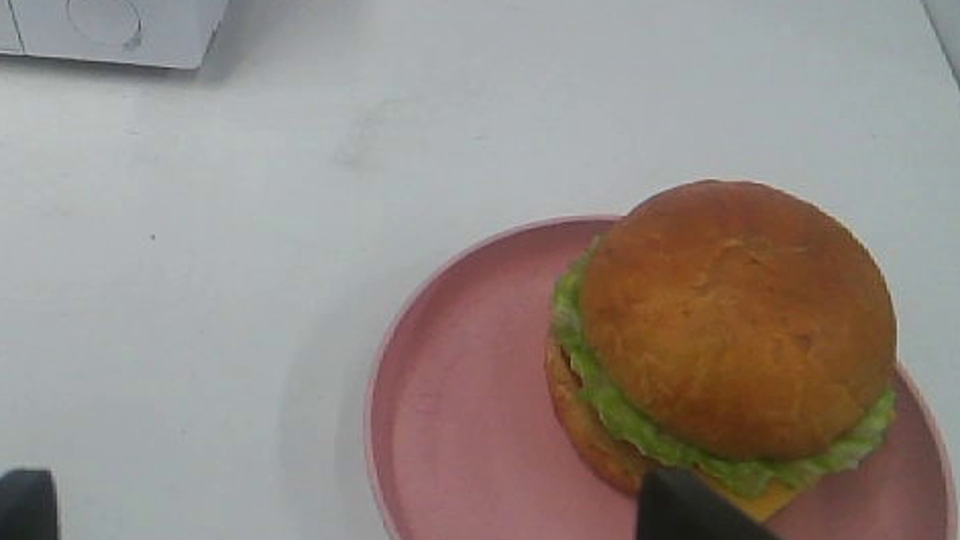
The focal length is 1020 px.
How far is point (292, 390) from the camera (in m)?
0.41
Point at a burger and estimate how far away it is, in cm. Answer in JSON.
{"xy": [720, 345], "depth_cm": 30.3}
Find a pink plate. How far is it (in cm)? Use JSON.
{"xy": [516, 538], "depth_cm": 36.3}
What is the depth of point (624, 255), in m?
0.33
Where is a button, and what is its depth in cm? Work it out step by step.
Location: (102, 17)
Opposite edges: (70, 16), (139, 16)
Size in pixels = 139 - 70 = 69 px
Physical size: about 3.5 cm
Distance = focal length * physical size / size in pixels = 1020 * 3.5 / 69 = 51.7 cm
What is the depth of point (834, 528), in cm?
36.1
